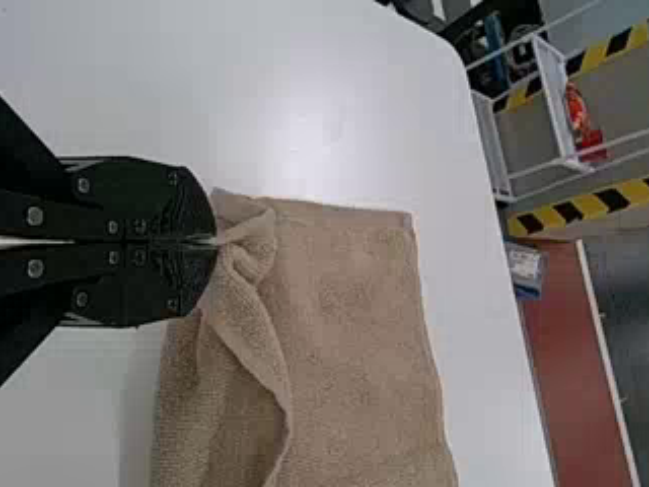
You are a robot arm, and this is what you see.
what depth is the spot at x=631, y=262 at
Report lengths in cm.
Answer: About 324.9 cm.
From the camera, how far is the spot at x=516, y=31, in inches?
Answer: Close to 84.8 in.
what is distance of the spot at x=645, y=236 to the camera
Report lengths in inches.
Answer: Somewhere near 144.9 in.
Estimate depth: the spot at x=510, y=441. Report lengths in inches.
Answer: About 16.5 in from the camera.
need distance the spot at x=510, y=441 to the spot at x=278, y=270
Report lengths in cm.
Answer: Estimated: 30.3 cm.
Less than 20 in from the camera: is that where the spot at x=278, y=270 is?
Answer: Yes
